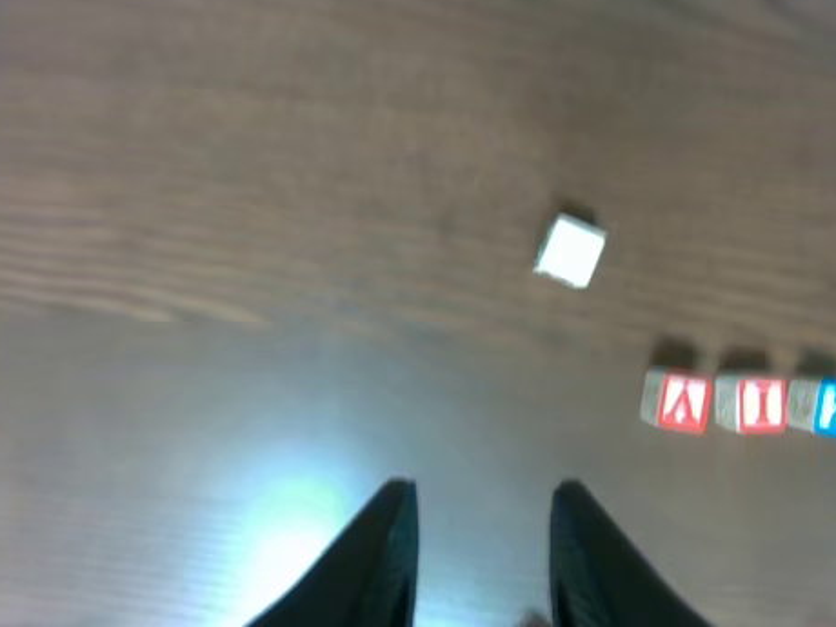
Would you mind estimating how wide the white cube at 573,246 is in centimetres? About 3.2 centimetres
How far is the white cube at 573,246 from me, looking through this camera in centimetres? About 34.1 centimetres
